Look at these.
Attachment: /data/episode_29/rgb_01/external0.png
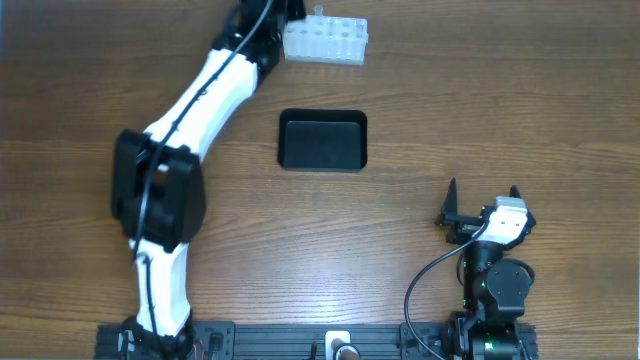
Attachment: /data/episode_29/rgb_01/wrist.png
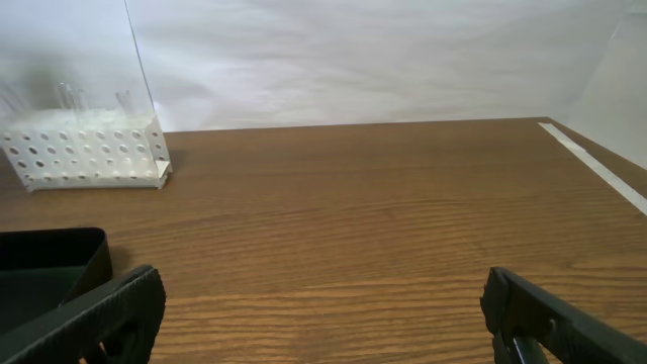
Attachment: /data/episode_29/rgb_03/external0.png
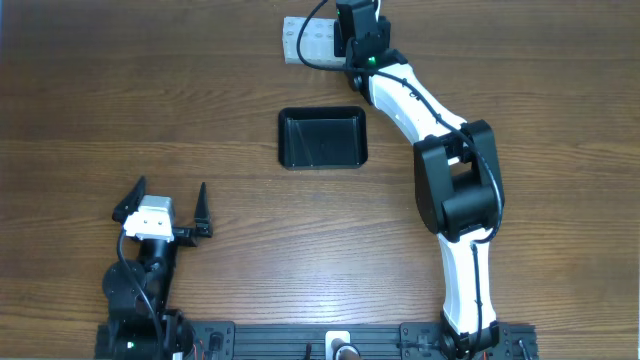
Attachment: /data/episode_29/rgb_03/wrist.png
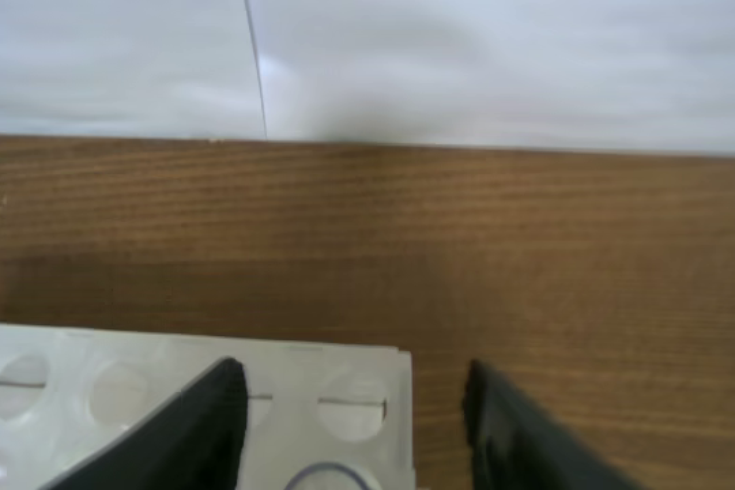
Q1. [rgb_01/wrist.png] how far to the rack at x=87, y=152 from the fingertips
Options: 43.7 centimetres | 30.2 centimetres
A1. 43.7 centimetres

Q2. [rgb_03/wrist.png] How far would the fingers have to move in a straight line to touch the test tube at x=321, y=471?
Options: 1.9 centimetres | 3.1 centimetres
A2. 3.1 centimetres

